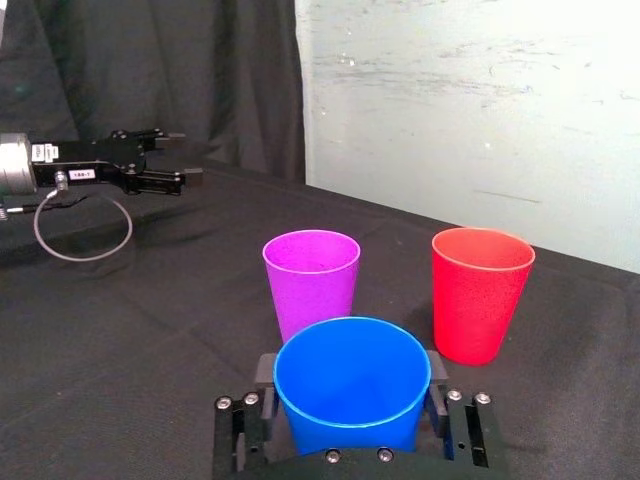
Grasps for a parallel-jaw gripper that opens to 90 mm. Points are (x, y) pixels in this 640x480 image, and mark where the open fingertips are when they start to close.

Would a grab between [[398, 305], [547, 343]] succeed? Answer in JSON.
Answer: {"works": false, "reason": "slips"}

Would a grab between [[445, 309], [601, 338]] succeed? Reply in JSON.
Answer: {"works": false, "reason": "slips"}

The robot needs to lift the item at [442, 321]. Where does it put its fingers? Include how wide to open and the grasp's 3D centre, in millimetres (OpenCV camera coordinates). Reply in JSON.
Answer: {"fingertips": [[414, 273], [543, 297]], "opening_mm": 85, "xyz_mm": [104, 27, 271]}

